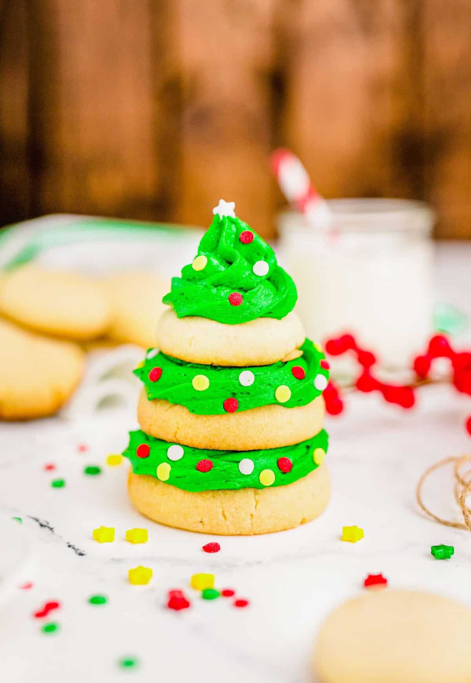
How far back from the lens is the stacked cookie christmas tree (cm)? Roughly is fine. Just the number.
37

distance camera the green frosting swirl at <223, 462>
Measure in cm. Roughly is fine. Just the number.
37

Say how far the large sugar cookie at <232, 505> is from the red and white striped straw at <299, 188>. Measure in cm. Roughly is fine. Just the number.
20

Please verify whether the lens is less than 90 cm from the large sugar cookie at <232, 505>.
yes

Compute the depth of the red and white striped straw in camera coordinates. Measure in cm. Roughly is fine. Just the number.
53

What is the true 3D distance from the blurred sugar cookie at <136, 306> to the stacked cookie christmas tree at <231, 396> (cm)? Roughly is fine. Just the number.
13

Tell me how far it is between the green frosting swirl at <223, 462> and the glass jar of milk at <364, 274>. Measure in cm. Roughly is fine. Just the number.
17

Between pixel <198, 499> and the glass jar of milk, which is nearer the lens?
pixel <198, 499>

